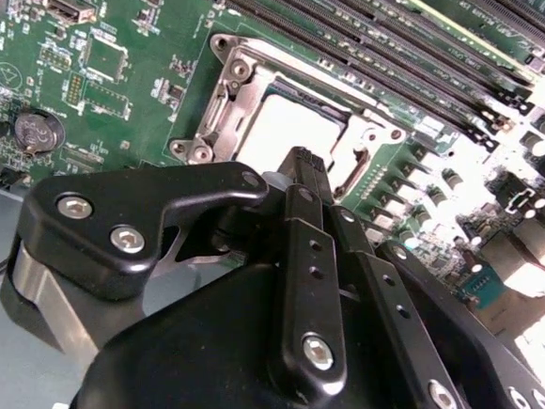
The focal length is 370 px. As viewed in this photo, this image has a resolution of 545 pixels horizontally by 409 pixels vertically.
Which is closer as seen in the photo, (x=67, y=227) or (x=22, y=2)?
(x=67, y=227)

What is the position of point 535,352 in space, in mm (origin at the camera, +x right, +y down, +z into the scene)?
(140, 79, 199)

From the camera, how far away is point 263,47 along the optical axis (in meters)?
0.16

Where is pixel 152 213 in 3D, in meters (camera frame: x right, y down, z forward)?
(-0.027, 0.002, 0.082)

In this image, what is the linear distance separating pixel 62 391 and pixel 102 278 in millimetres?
104

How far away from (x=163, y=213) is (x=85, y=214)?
17 mm

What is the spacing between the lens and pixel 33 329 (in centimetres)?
8.2

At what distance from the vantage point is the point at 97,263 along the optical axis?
0.07m

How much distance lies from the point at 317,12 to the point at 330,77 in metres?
0.03

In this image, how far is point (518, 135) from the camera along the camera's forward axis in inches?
6.52

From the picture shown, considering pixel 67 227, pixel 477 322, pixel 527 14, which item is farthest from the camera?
pixel 527 14

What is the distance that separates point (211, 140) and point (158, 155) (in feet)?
0.10

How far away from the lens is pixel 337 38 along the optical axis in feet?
0.52

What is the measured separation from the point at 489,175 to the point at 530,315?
83 millimetres

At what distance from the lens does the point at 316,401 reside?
2.42 inches

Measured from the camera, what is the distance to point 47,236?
0.224ft

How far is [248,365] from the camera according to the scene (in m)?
0.07

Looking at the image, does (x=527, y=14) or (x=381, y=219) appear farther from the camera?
(x=381, y=219)

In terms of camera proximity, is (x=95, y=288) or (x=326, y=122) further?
(x=326, y=122)

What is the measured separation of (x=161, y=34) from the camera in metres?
0.16

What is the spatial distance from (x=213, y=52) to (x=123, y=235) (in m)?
0.12

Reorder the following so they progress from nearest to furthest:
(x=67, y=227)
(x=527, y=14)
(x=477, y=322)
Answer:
(x=67, y=227)
(x=477, y=322)
(x=527, y=14)

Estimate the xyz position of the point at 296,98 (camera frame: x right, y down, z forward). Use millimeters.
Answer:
(11, -49, 171)
